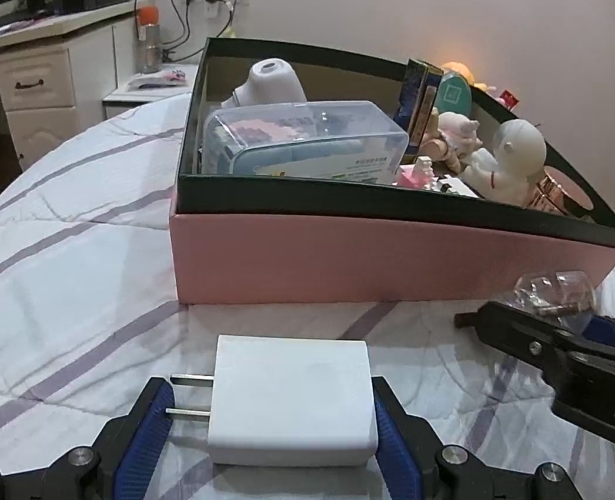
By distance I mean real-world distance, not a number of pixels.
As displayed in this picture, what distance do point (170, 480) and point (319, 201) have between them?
10.1cm

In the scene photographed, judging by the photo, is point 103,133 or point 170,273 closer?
point 170,273

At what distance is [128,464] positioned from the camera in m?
0.07

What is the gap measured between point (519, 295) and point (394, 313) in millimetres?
60

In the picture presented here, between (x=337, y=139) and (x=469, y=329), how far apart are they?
107mm

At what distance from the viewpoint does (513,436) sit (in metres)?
0.12

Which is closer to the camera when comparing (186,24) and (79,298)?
(79,298)

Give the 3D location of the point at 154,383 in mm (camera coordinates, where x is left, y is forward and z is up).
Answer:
(48, 101, -41)

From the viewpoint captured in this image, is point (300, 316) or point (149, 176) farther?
point (149, 176)

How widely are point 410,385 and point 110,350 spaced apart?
4.55 inches

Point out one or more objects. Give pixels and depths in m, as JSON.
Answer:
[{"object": "white square plastic wall charger", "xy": [292, 399], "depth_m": 0.098}]

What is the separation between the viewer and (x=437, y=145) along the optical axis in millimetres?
243

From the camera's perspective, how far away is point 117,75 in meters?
0.99

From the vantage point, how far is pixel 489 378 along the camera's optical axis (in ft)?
0.47

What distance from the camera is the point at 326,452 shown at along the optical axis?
0.302 ft

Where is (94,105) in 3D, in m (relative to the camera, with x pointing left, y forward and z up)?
(0.630, 0.913, 0.466)

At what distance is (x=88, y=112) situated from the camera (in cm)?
88.9

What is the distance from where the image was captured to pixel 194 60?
1.21 meters
